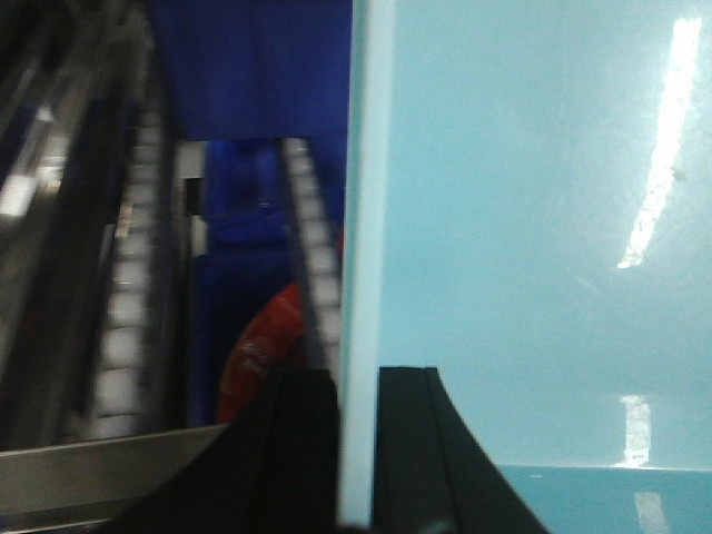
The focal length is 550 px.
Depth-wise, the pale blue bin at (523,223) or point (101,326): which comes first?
the pale blue bin at (523,223)
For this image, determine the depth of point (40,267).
45.3 centimetres
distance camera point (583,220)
19.5 centimetres
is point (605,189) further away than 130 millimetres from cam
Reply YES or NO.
YES
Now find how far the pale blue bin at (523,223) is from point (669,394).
8.9 centimetres
